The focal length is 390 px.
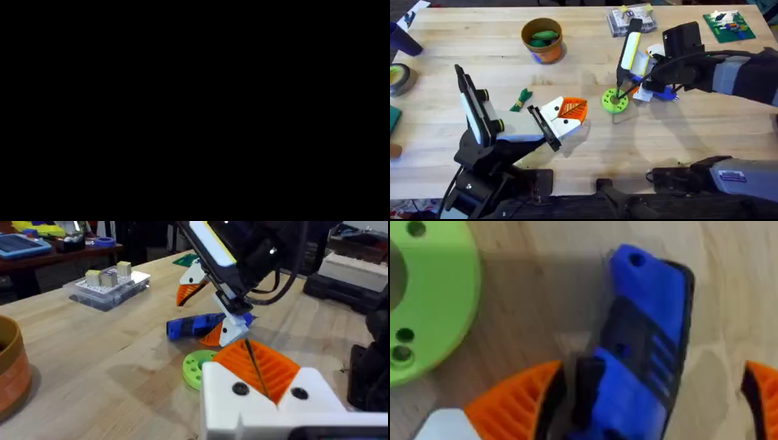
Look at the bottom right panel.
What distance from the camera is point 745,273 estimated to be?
242 mm

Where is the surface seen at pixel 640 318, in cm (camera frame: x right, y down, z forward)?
(2.9, -0.6, 19.7)

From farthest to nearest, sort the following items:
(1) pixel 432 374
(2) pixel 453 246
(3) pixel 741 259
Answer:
(3) pixel 741 259 → (1) pixel 432 374 → (2) pixel 453 246

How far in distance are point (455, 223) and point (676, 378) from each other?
0.122 m

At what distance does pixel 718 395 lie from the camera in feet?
0.848

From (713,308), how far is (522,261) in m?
0.121

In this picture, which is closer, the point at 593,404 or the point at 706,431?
the point at 593,404

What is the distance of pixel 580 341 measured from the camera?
0.704 feet

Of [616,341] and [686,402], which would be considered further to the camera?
[686,402]

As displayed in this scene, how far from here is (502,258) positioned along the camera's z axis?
193 mm

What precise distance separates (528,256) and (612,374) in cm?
7.0

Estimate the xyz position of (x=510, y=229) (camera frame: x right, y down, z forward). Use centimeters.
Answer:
(-3.4, -4.6, 19.1)

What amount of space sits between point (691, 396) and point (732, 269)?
3.41 inches

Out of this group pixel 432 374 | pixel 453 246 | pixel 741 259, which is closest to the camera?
pixel 453 246

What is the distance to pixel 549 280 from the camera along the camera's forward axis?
0.202 m

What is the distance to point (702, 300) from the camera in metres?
0.236

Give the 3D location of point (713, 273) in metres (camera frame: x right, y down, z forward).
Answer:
(0.080, -0.035, 0.234)

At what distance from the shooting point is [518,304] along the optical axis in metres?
0.200

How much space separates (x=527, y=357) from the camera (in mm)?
206

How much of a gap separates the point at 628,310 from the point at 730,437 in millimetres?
142

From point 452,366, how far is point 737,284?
0.572 feet

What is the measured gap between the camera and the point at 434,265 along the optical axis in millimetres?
164

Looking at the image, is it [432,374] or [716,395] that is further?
[716,395]
